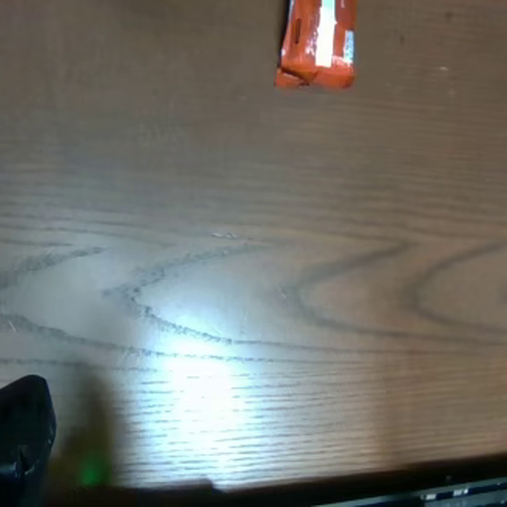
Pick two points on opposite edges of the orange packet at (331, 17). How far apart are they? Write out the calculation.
Actual size ≈ 4.0 cm
Opposite edges: (290, 14), (355, 19)
Size in the image = √((355 − 290)² + (19 − 14)²) = 65 px
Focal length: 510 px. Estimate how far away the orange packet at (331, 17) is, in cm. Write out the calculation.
Depth = focal length × actual size / size in the image = 510 × 4.0 / 65 = 31.4 cm
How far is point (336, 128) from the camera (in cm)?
35.0
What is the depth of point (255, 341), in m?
0.37
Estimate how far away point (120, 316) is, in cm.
34.5
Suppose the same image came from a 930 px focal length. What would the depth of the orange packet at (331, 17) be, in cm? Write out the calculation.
Depth = focal length × actual size / size in the image = 930 × 4.0 / 65 = 57.2 cm
